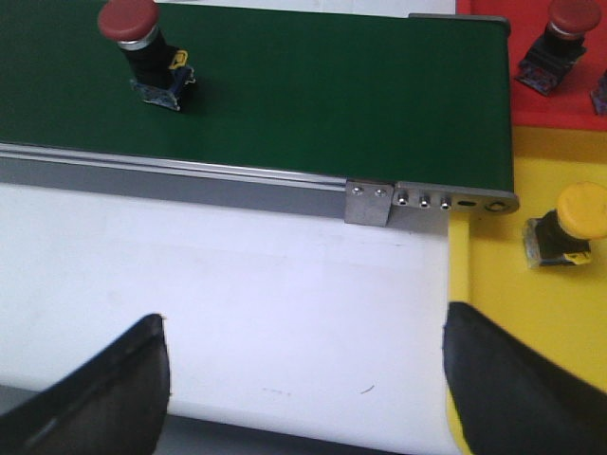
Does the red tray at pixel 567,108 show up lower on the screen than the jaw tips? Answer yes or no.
no

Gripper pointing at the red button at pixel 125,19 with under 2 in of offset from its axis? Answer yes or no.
no

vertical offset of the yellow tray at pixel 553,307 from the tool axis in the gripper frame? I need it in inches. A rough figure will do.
down by 4

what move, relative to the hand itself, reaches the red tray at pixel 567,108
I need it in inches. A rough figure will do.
right by 9, up by 1, forward by 12

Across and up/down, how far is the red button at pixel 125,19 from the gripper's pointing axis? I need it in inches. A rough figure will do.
left by 4, up by 3

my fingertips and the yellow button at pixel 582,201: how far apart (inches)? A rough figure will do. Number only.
10

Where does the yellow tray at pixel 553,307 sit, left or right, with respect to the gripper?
right

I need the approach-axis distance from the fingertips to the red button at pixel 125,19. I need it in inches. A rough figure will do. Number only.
8

